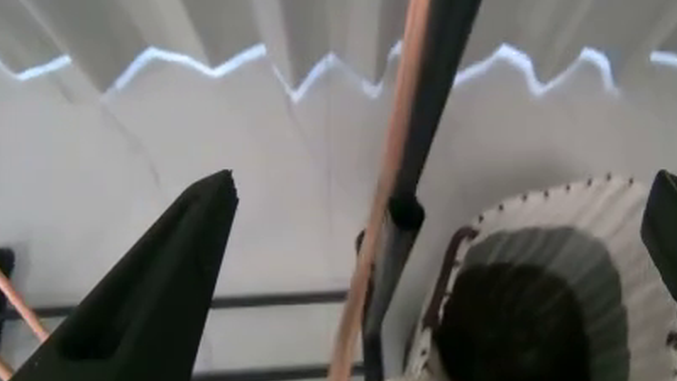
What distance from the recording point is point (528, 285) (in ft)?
3.229

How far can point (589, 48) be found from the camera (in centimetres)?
124.2

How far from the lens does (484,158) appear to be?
1.214 m

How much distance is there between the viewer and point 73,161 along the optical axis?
121.5 centimetres

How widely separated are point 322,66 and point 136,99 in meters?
0.413

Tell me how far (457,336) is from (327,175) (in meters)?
0.435

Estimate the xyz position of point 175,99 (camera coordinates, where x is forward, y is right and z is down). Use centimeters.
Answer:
(125.9, -35.6, -20.1)

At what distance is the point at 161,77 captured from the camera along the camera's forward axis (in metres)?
1.276

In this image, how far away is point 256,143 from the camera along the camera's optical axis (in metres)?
1.225

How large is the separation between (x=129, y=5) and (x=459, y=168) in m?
0.747

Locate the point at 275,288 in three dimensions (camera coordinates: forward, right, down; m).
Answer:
(1.118, -0.125, 0.197)

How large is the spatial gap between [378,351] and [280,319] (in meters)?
0.204

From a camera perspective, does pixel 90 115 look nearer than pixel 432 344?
No

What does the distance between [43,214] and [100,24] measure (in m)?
0.399

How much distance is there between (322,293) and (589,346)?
510mm

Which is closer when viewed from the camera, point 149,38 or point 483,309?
point 483,309

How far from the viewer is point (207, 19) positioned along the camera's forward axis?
112.9cm

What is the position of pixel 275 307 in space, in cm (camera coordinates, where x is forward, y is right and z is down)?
(110.2, -12.3, 23.2)

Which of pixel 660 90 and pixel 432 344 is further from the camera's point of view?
pixel 660 90

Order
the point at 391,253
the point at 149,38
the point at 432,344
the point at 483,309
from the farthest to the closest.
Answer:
the point at 149,38 → the point at 483,309 → the point at 432,344 → the point at 391,253

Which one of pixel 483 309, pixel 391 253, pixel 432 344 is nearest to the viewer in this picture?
pixel 391 253

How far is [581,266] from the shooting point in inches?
34.84

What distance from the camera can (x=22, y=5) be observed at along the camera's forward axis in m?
1.052
